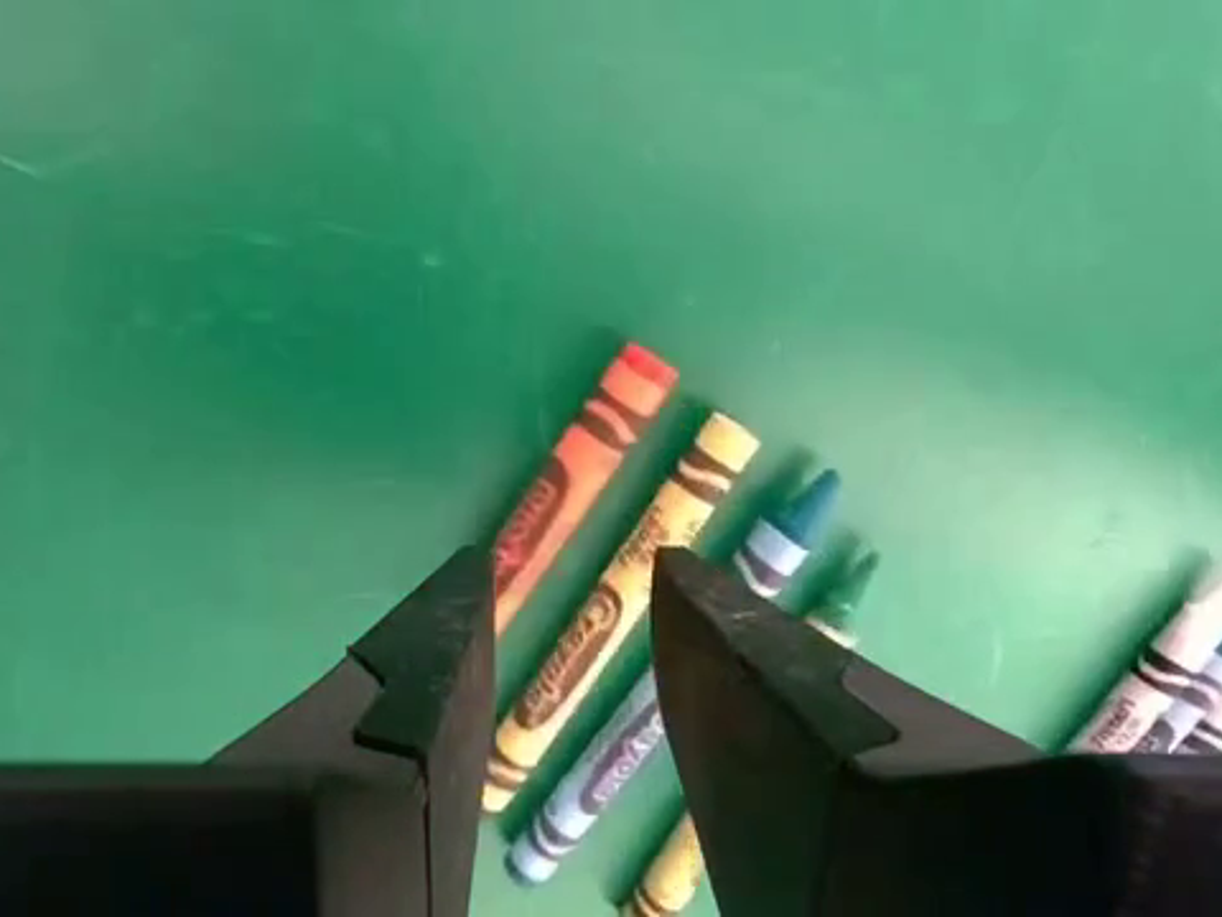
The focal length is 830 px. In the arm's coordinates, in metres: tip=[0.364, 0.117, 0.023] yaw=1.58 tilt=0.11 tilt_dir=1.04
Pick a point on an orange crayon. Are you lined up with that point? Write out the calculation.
Orange crayon: at (568, 497)
Going straight down, the gripper lands at: (571, 523)
Gap right in the image ≈ -0.001 m
Gap up in the image ≈ 0.004 m
Image right, in the arm's axes = (cos(yaw), sin(yaw)) = (cos(1.58), sin(1.58)) = (-0.009, 1.000)
Image up, in the arm's axes = (-sin(yaw), cos(yaw)) = (-1.000, -0.009)
Move = gap right × image right + gap up × image up = -0.001 × (-0.009, 1.000) + 0.004 × (-1.000, -0.009) = (-0.004, -0.001) m
Goal = tip + move = (0.364, 0.117) + (-0.004, -0.001) = (0.360, 0.116) m
Length of the move = √((-0.004)² + (-0.001)²) = 0.004 m
Lined up (within 0.02 m)? 0.004 < 0.02, so yes
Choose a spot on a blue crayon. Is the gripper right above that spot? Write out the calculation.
Blue crayon: at (617, 757)
Going straight down, the gripper lands at: (571, 523)
Gap right in the image ≈ 0.010 m
Gap up in the image ≈ -0.046 m
Image right, in the arm's axes = (cos(yaw), sin(yaw)) = (cos(1.58), sin(1.58)) = (-0.009, 1.000)
Image up, in the arm's axes = (-sin(yaw), cos(yaw)) = (-1.000, -0.009)
Move = gap right × image right + gap up × image up = 0.010 × (-0.009, 1.000) + (-0.046) × (-1.000, -0.009) = (0.046, 0.010) m
Goal = tip + move = (0.364, 0.117) + (0.046, 0.010) = (0.410, 0.127) m
Length of the move = √(0.046² + 0.010²) = 0.047 m
Lined up (within 0.02 m)? 0.047 ≥ 0.02, so no
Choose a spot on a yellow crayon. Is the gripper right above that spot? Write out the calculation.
Yellow crayon: at (622, 612)
Going straight down, the gripper lands at: (571, 523)
Gap right in the image ≈ 0.008 m
Gap up in the image ≈ -0.016 m
Image right, in the arm's axes = (cos(yaw), sin(yaw)) = (cos(1.58), sin(1.58)) = (-0.009, 1.000)
Image up, in the arm's axes = (-sin(yaw), cos(yaw)) = (-1.000, -0.009)
Move = gap right × image right + gap up × image up = 0.008 × (-0.009, 1.000) + (-0.016) × (-1.000, -0.009) = (0.016, 0.008) m
Goal = tip + move = (0.364, 0.117) + (0.016, 0.008) = (0.380, 0.125) m
Length of the move = √(0.016² + 0.008²) = 0.018 m
Lined up (within 0.02 m)? 0.018 < 0.02, so yes
